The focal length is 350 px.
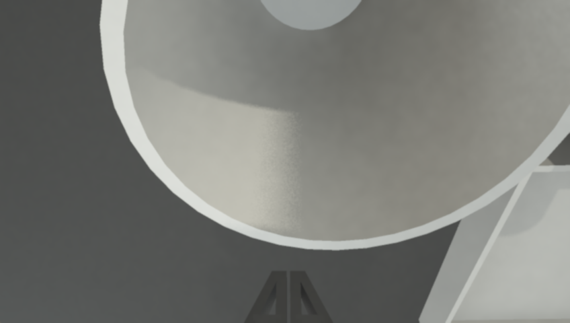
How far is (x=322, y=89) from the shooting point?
116 mm

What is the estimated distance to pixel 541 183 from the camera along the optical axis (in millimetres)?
202

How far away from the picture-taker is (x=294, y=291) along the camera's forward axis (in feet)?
0.338

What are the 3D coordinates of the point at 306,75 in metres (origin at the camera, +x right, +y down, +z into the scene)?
(0.008, -0.030, 0.122)

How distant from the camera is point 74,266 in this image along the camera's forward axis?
25.6 centimetres

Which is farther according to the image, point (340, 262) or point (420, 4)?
point (340, 262)

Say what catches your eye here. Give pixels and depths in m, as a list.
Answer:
- cup (339, 108): 0.108 m

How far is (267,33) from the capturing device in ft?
0.427

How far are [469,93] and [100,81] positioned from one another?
155mm

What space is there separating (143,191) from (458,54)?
0.600ft

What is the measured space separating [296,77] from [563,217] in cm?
20.6

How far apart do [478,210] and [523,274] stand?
9.8cm

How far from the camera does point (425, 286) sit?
0.274 meters

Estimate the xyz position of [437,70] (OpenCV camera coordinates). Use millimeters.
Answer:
(38, -23, 89)

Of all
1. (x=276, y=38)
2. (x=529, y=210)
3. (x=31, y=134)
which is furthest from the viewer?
(x=529, y=210)

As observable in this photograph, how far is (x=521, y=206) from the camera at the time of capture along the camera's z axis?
21.3cm

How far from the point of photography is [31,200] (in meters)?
0.214

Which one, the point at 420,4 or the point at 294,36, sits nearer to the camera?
the point at 420,4
